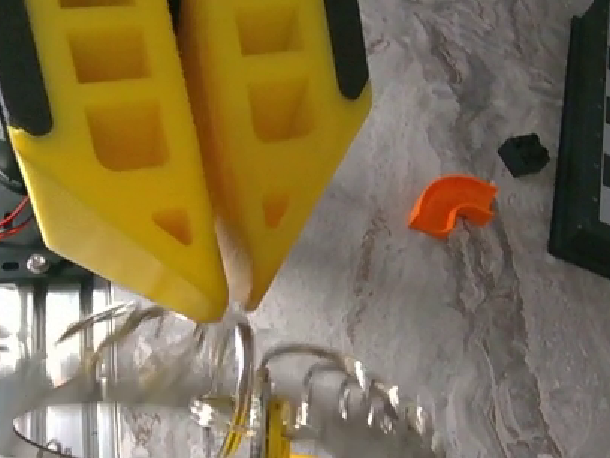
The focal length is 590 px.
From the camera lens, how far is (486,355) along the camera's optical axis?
1.454ft

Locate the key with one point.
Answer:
(268, 457)

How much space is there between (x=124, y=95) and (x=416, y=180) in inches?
17.83

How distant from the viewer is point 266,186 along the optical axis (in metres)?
0.090

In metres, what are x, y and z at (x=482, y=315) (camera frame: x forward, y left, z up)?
(0.462, -0.138, -0.068)

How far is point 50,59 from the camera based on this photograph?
0.264ft

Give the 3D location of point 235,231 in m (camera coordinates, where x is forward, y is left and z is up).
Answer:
(0.092, 0.011, 0.000)

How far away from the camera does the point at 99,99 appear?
0.269 feet

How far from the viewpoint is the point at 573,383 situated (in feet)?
1.476

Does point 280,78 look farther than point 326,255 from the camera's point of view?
No

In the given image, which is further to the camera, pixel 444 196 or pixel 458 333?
pixel 444 196

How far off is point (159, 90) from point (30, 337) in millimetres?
330

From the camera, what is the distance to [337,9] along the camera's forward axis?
0.318ft

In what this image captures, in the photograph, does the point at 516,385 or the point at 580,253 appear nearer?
the point at 516,385

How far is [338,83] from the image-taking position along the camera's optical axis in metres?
0.095

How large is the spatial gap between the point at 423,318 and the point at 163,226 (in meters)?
0.384

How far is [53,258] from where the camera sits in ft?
1.255
